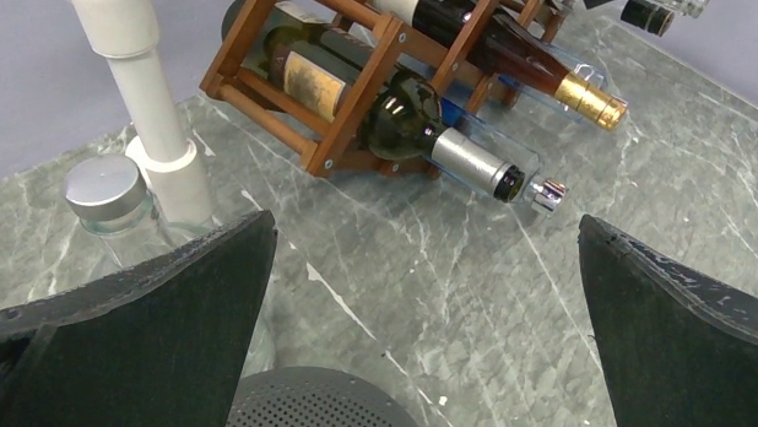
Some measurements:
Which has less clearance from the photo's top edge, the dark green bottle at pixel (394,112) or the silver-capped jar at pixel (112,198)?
The dark green bottle

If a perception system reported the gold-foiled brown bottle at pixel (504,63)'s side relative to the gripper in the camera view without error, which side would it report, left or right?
Right

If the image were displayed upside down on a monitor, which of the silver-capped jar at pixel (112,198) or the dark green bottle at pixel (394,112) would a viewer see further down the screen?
The dark green bottle

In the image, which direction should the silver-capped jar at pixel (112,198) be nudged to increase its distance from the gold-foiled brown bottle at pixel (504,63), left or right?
Left

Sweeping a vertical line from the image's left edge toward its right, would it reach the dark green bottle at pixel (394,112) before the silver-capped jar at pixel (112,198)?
No

